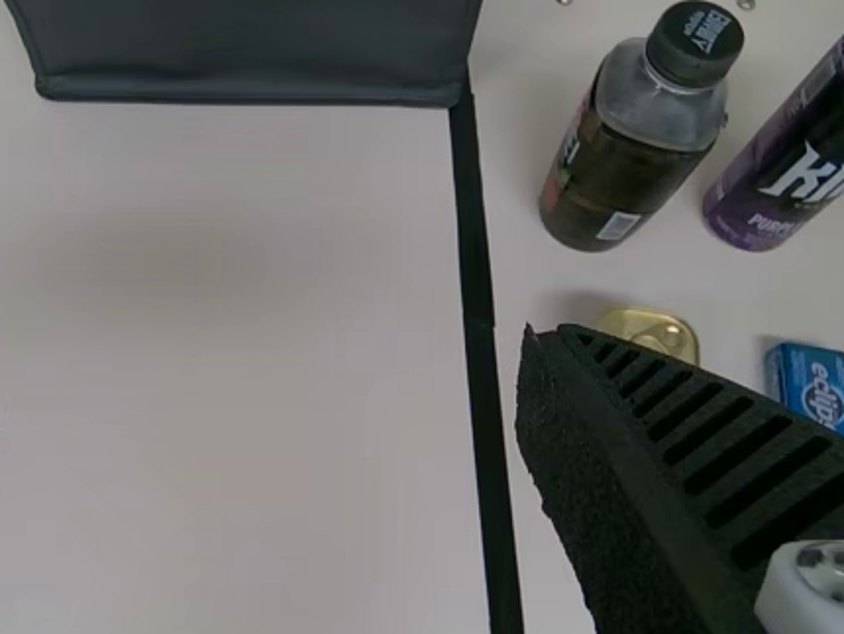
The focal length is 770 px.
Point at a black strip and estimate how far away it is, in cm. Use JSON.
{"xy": [468, 191], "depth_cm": 51.7}
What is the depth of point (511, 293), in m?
0.48
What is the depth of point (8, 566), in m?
0.41
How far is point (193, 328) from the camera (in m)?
0.47
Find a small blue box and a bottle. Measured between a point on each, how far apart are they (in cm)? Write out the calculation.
Small blue box: pixel (807, 377), depth ≈ 43.3 cm
Bottle: pixel (650, 118), depth ≈ 38.5 cm
Offset in the image plane ≈ 17.5 cm
Depth offset = 43.3 - 38.5 = 4.8 cm
Total distance = sqrt(offset in the image plane^2 + depth offset^2) = sqrt(17.5^2 + 4.8^2) = 18.1 cm
